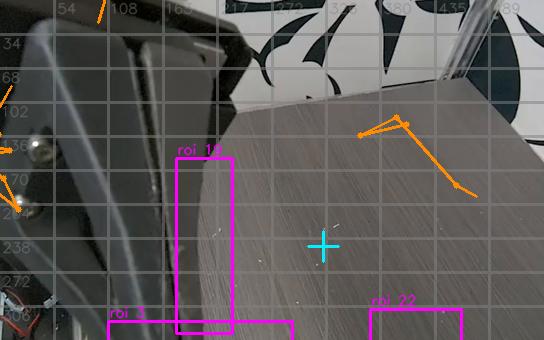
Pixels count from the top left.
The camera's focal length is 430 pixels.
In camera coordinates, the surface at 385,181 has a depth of 659 millimeters.
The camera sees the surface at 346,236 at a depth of 584 millimeters.
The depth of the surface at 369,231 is 595 millimeters.
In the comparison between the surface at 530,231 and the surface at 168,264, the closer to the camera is the surface at 168,264.
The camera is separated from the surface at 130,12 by 127 millimeters.
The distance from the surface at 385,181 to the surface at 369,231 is 96 millimeters.
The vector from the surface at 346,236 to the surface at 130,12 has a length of 495 millimeters.
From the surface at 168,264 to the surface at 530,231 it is 658 millimeters.
